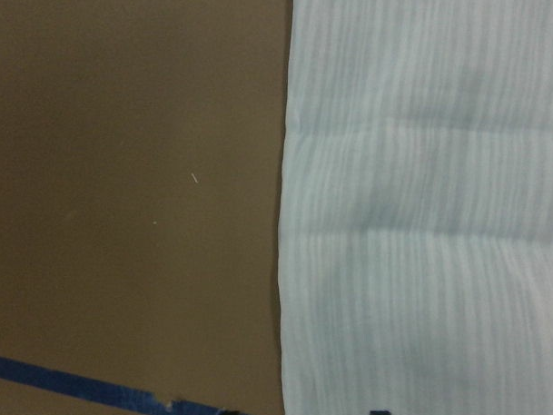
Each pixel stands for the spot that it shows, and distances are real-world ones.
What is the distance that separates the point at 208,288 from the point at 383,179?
0.087 metres

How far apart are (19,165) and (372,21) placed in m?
0.177

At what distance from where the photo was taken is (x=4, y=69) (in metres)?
0.210

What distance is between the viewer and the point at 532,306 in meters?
0.154

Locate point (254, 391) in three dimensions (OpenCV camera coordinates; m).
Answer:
(-0.009, 0.077, 0.178)

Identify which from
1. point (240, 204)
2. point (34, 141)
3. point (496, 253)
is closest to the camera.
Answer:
point (496, 253)

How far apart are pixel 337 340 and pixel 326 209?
5.3 cm

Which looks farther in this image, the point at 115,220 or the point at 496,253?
the point at 115,220

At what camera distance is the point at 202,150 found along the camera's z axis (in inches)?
7.40

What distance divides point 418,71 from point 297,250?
0.088 m

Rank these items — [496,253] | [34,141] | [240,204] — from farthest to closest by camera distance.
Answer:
[34,141]
[240,204]
[496,253]

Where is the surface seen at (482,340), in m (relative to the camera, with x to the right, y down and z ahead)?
(0.076, 0.049, 0.156)

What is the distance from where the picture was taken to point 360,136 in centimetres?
17.4

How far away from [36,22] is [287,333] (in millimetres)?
193

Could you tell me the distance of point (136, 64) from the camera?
19.6 cm

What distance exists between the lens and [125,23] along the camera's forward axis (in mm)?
199

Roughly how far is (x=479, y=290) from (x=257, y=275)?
8.7cm

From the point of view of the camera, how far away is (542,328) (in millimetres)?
152

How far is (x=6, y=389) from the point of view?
199 millimetres

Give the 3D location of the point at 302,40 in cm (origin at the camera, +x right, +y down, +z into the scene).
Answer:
(1.1, -7.1, 18.0)

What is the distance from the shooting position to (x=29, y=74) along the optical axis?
0.679ft

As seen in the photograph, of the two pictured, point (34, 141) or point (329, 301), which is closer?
point (329, 301)

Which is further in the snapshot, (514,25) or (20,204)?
(20,204)
